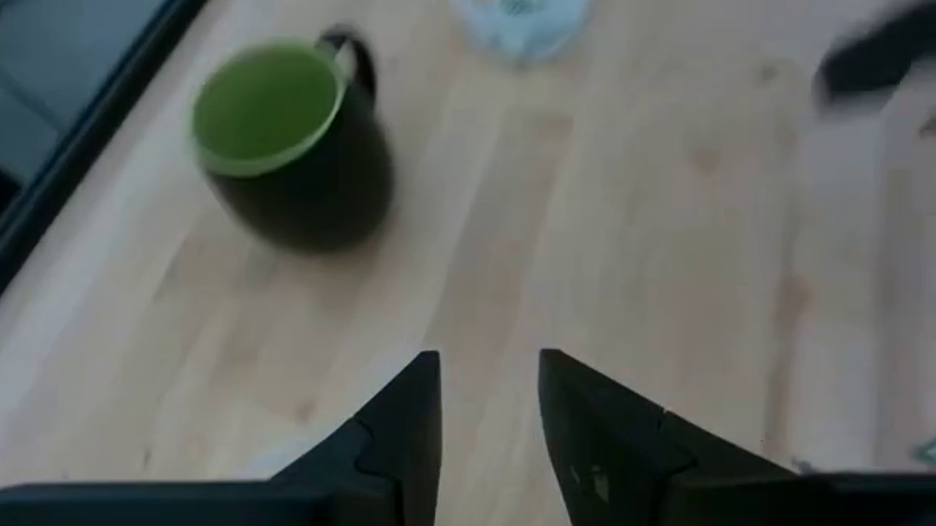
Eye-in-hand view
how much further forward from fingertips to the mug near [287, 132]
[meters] 0.202 m
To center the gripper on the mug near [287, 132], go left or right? left
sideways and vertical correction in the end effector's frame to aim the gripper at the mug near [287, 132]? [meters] 0.097 m to the left and 0.035 m up
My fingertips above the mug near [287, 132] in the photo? no
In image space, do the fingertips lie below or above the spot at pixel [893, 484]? above
